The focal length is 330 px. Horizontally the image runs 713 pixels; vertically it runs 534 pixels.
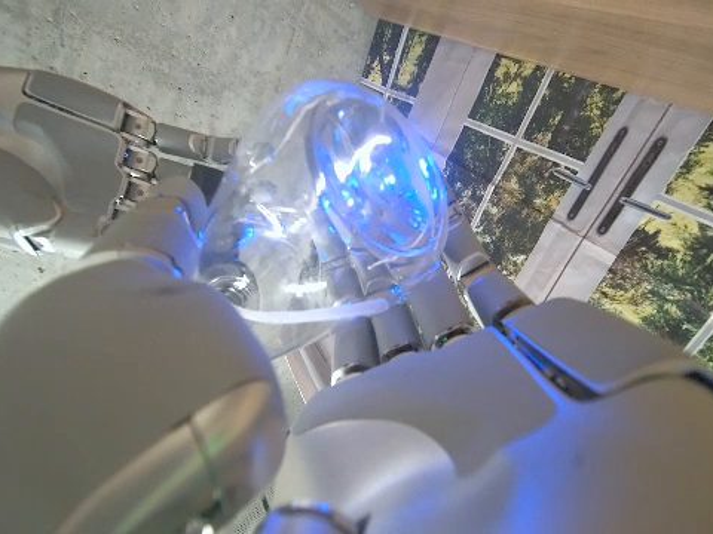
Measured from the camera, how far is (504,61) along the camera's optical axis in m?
0.543

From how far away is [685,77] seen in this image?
30.6cm

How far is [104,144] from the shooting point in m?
0.239

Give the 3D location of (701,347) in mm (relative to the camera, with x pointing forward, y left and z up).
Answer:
(330, -386, -83)

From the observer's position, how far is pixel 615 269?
39.8cm

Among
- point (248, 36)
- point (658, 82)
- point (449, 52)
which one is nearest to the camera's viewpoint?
point (658, 82)

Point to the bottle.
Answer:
(354, 177)

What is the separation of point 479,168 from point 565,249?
0.200m

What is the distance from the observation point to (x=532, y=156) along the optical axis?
49.4 cm

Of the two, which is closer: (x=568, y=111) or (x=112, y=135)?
(x=112, y=135)

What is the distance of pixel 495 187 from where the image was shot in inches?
21.25

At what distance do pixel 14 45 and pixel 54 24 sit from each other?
2.50 inches

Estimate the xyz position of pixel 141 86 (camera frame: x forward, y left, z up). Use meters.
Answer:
(0.673, 0.393, 0.307)

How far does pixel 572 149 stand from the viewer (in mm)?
450

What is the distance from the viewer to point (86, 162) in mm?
234

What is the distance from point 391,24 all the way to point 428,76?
191 millimetres

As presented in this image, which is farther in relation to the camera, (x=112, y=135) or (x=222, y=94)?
(x=222, y=94)

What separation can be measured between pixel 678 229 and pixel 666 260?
35mm
